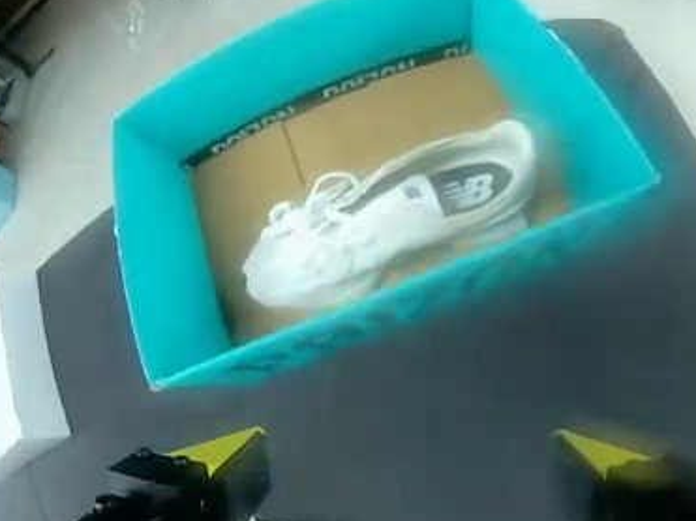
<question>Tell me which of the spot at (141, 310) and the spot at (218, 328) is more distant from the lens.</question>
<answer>spot at (218, 328)</answer>
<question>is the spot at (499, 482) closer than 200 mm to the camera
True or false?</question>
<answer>False.</answer>
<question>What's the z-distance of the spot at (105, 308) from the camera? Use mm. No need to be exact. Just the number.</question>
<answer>486</answer>
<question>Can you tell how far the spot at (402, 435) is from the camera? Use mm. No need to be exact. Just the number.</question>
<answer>359</answer>
